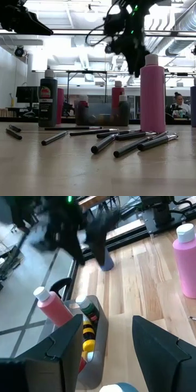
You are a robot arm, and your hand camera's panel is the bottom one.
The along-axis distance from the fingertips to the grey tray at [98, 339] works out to 8.9 inches.
